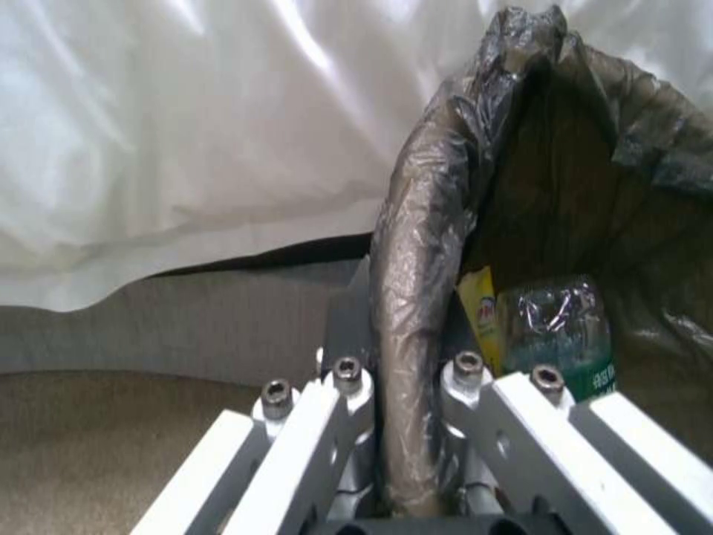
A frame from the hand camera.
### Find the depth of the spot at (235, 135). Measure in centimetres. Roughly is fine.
27 cm or so.

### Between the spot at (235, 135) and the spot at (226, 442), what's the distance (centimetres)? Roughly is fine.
About 22 cm.

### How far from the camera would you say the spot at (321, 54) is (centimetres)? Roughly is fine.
It's roughly 25 cm from the lens.

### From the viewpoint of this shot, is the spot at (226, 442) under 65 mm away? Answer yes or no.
No.

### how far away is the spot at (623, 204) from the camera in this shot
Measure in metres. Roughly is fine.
Roughly 0.18 m from the viewpoint.

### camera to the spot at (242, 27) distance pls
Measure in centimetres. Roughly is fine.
Close to 23 cm.

